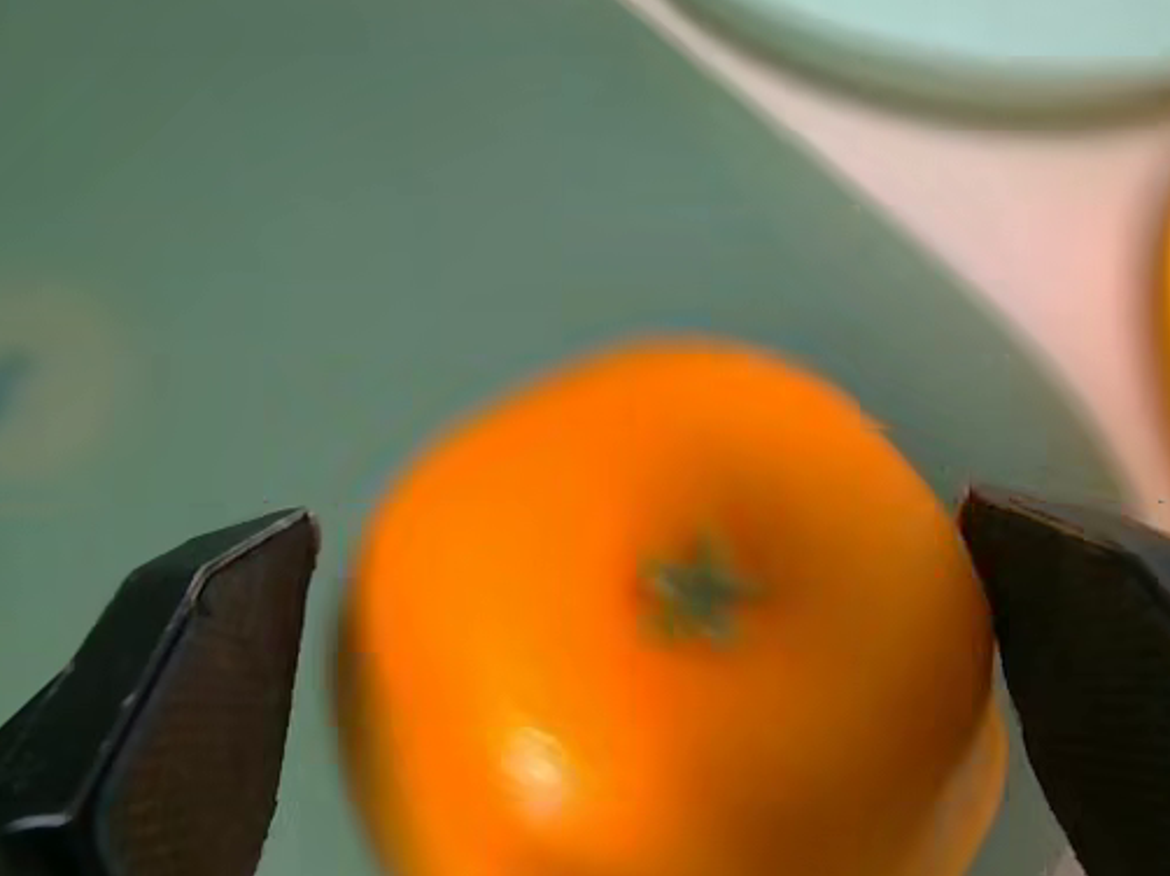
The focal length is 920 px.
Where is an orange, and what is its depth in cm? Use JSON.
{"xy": [672, 735], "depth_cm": 7.7}
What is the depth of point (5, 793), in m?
0.058
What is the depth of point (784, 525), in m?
0.086
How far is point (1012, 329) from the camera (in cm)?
17.2
